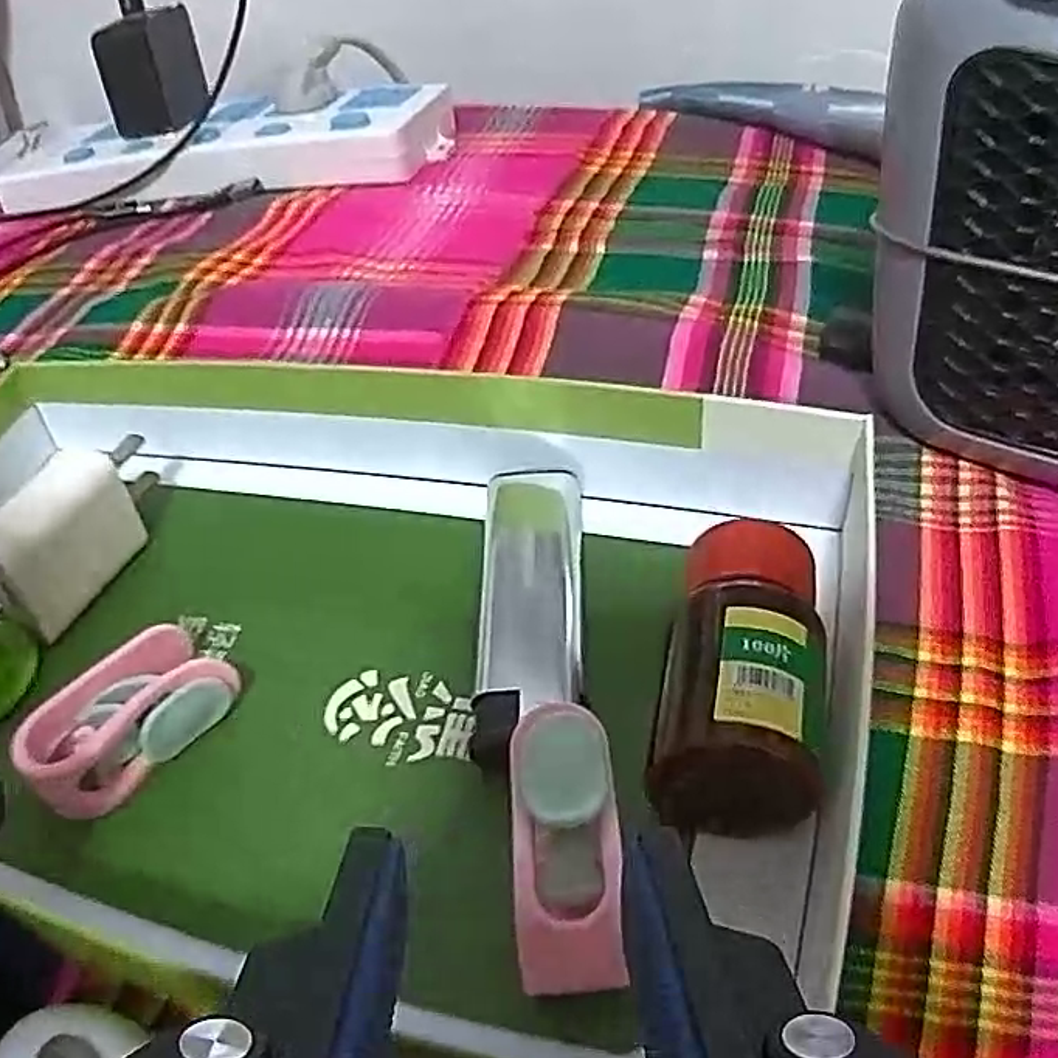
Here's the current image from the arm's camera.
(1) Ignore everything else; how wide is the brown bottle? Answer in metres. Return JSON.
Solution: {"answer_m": 0.028}
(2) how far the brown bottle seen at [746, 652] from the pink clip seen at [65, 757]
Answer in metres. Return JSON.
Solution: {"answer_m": 0.137}
